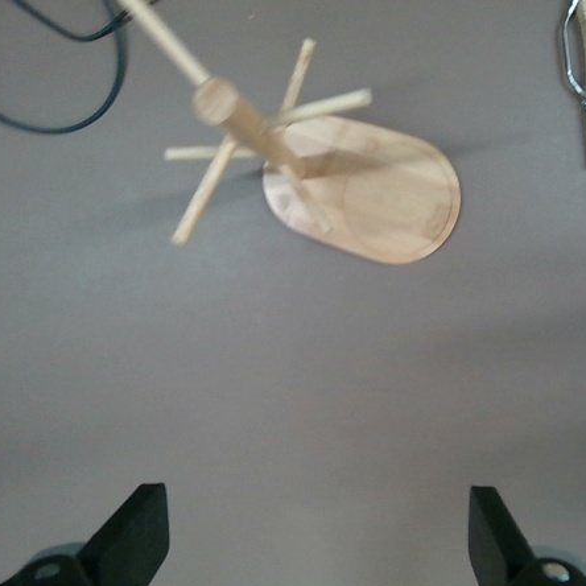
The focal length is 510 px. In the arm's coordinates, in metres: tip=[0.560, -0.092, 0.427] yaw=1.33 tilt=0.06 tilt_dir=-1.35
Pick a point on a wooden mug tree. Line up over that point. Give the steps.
Wooden mug tree: at (364, 190)
Where the gripper would land: (361, 333)
Offset right in the image ≈ 0.008 m
Offset up in the image ≈ 0.160 m
Image right, in the arm's axes = (cos(yaw), sin(yaw)) = (cos(1.33), sin(1.33)) = (0.238, 0.971)
Image up, in the arm's axes = (-sin(yaw), cos(yaw)) = (-0.971, 0.238)
Move = offset right × image right + offset up × image up = 0.008 × (0.238, 0.971) + 0.160 × (-0.971, 0.238) = (-0.153, 0.046) m
New position = tip + move = (0.560, -0.092) + (-0.153, 0.046) = (0.407, -0.046) m
Length of the move = √((-0.153)² + 0.046²) = 0.160 m
Already lined up (within 0.02 m)? 0.160 ≥ 0.02, so no
